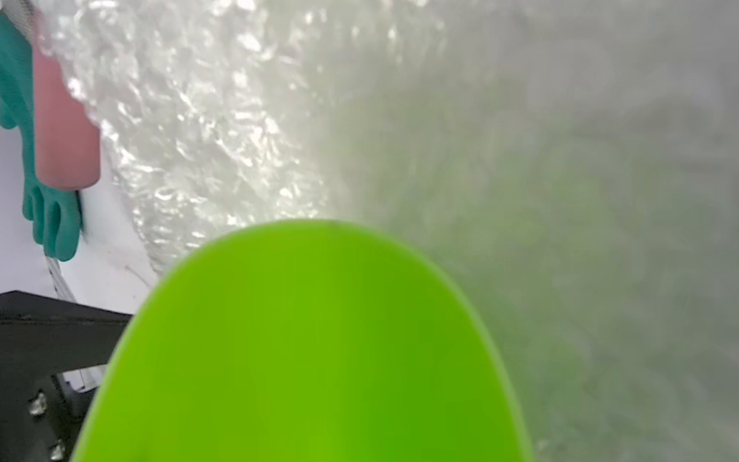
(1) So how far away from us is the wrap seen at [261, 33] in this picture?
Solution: 0.098 m
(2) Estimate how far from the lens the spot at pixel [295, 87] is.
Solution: 0.099 m
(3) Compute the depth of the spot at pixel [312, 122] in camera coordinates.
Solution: 0.100 m
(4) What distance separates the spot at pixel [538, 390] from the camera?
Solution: 0.098 m
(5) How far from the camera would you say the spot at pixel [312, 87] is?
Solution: 0.096 m
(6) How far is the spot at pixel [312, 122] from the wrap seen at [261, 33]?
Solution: 0.020 m
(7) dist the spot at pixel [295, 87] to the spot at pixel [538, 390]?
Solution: 0.073 m
